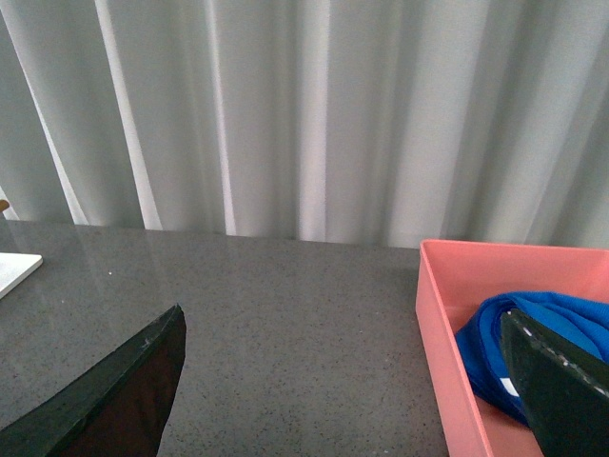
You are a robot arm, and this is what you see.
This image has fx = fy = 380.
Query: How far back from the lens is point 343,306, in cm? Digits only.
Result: 53.8
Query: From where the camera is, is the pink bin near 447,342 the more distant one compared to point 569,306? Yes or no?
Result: No
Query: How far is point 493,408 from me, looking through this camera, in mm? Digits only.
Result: 396
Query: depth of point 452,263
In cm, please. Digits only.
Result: 50.4
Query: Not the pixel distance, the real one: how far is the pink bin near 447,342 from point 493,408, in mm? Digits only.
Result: 118
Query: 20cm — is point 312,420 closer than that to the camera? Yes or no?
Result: No
